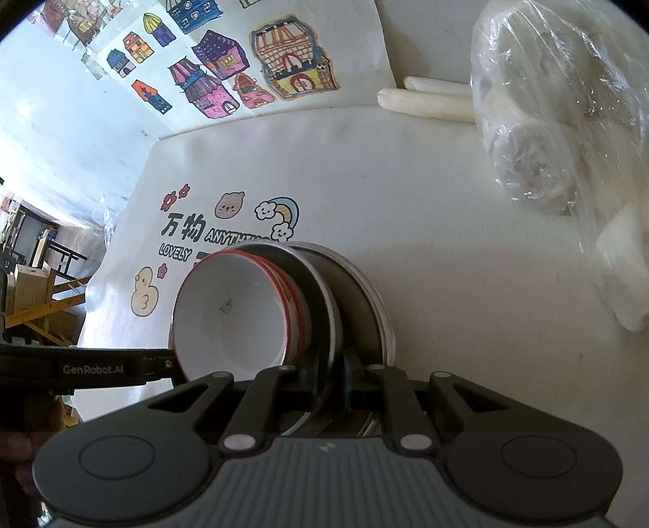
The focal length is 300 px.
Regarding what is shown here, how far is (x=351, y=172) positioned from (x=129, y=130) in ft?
1.610

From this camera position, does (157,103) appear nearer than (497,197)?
No

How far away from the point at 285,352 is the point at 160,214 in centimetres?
34.3

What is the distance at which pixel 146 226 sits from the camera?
0.375m

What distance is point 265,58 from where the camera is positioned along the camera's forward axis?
0.818 ft

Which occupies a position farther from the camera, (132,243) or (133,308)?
(132,243)

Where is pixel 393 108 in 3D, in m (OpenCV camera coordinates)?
(0.064, -0.166, 0.250)

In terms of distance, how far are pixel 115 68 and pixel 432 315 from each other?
50.8 centimetres

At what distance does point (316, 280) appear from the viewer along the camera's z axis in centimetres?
14.9

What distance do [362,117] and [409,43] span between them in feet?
0.316

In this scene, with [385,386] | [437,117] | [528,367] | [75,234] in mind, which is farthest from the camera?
[75,234]

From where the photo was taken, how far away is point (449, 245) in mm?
203

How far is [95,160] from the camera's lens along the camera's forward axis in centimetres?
60.7

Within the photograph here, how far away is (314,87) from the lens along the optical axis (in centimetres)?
27.6

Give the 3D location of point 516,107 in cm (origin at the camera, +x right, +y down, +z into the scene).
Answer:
(10.9, -10.0, 12.6)

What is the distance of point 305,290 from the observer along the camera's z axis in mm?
150

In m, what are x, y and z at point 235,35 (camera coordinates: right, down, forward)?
(-0.096, -0.254, 0.221)

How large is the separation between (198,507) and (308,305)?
0.116m

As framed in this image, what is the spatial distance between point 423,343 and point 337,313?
0.076 m

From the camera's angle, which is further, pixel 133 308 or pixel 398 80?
pixel 133 308

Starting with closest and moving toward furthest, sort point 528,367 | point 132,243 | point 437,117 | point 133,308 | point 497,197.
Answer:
point 528,367 < point 497,197 < point 437,117 < point 133,308 < point 132,243

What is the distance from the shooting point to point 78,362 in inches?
3.91

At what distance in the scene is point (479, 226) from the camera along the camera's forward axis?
19.7 cm
